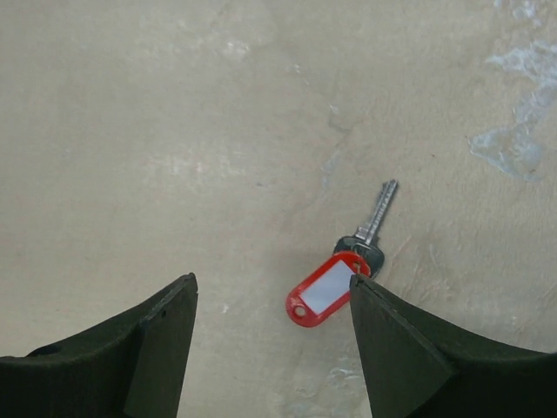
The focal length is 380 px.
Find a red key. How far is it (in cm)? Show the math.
Pixel: (318, 296)
Edge pixels: (291, 319), (363, 258)
Size in the image = sqrt((363 - 291)^2 + (319 - 258)^2) = 94 px
Physical size: about 4.8 cm
Distance from the camera = focal length * physical size / size in the image = 380 * 4.8 / 94 = 19.4 cm
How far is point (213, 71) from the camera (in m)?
0.19
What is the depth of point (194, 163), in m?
0.20
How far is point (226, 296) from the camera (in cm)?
20.3
